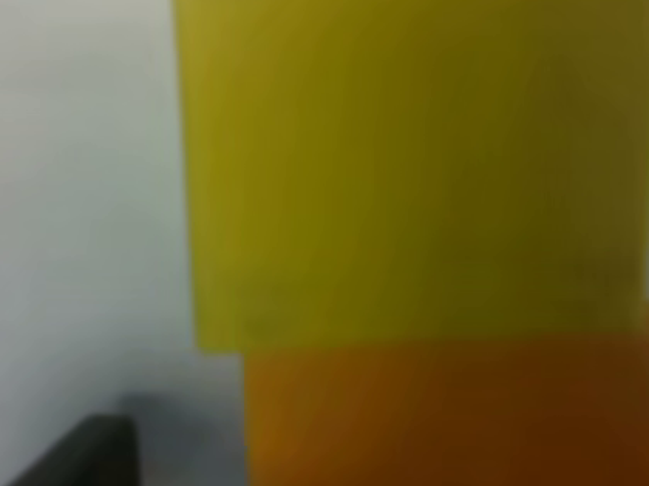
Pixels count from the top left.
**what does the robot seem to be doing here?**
it seems to be up close to a couple of coloured pieces, but it's too blurry to tell what it's doing with them.

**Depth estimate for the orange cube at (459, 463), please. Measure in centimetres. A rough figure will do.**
9 cm

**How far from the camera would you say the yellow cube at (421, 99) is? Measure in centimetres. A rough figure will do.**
8 cm

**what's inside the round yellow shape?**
it isn't round, it has straight edges

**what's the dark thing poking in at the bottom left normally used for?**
it's too blurry to be sure, but it's probably a gripper finger, which is used for grabbing things.

